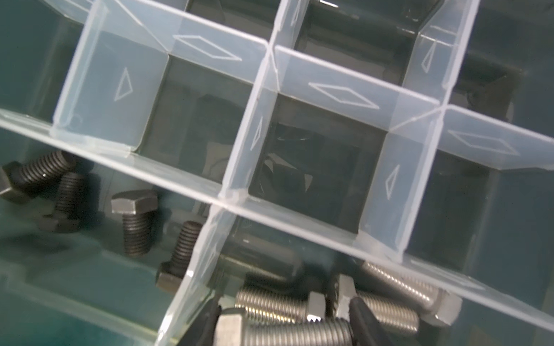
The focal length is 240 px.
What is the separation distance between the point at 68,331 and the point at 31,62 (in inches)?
5.96

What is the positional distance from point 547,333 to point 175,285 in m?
0.170

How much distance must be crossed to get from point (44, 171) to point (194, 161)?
0.265 ft

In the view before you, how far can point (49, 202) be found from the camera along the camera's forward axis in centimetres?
15.0

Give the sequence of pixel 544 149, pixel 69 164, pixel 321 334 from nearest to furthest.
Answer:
pixel 321 334, pixel 544 149, pixel 69 164

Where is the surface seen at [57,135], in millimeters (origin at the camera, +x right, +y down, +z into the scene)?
(-87, -14, 99)

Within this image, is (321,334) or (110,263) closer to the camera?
(321,334)

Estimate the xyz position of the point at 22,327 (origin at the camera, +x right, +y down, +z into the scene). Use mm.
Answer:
(-154, 87, 150)

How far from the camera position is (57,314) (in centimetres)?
15.0

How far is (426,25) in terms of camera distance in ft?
0.450

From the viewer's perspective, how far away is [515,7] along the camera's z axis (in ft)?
0.375

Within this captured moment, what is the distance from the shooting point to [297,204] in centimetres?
14.6

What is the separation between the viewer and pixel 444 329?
139 millimetres

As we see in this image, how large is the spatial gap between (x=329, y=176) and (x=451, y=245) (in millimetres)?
82

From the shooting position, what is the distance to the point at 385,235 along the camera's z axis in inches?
4.21

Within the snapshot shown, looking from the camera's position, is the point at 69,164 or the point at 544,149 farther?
the point at 69,164

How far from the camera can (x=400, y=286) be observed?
0.128 meters

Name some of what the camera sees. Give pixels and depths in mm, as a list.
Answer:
- stout silver hex bolt (297,341): 73 mm
